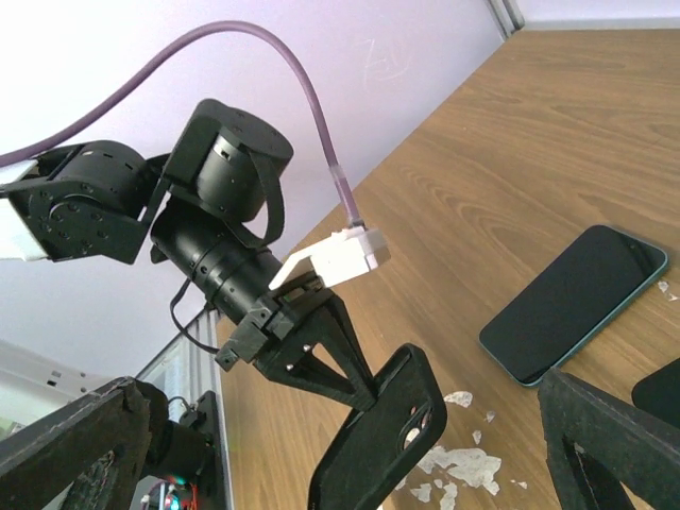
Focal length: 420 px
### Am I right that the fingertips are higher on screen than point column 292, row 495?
yes

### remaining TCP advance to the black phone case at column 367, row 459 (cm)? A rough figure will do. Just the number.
11

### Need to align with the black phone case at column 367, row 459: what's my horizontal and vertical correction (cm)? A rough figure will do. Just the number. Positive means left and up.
(-2, -16)

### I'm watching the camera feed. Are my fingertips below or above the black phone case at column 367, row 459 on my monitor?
above

